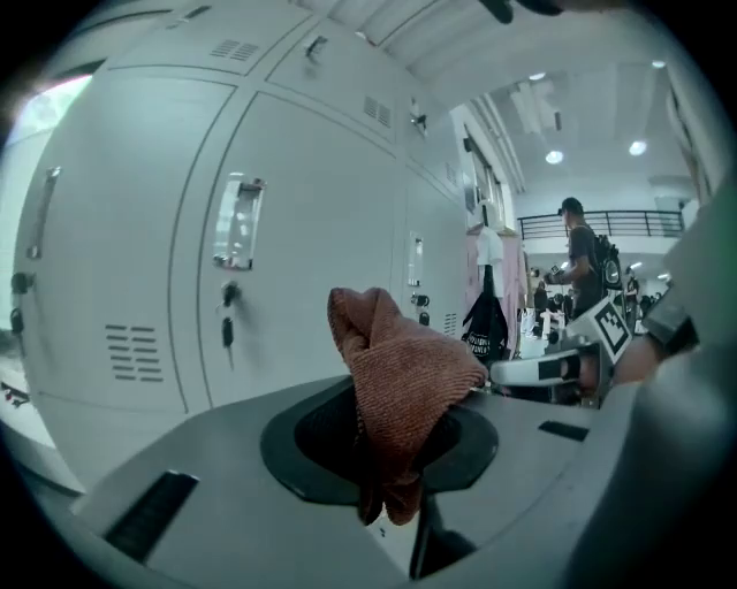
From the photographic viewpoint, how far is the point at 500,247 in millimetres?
951

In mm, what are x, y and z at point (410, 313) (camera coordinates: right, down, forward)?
(79, 40, 332)

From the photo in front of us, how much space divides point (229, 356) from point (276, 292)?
91mm

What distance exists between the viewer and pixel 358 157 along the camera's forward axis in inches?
9.40

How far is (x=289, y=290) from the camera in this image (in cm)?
19.6

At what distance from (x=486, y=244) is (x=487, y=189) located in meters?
3.813

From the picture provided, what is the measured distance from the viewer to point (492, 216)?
104.8 cm

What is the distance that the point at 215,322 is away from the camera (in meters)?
0.148

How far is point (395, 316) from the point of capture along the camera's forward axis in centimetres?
10.2

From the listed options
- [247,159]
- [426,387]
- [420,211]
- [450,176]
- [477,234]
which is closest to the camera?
[426,387]

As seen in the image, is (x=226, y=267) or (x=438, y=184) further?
(x=438, y=184)

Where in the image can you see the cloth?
[397,374]

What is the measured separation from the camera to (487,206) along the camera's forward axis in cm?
103.6

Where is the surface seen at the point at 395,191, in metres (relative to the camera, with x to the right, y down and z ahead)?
(0.046, -0.187, 0.291)

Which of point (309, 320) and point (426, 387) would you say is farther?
point (309, 320)

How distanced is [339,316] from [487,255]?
1.233 meters

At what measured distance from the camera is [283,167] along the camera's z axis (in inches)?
6.90

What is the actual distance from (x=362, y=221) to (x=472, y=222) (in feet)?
4.525

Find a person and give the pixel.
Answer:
(582, 259)

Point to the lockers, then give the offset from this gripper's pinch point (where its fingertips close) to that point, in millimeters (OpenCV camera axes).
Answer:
(312, 231), offset (-81, -131, 98)
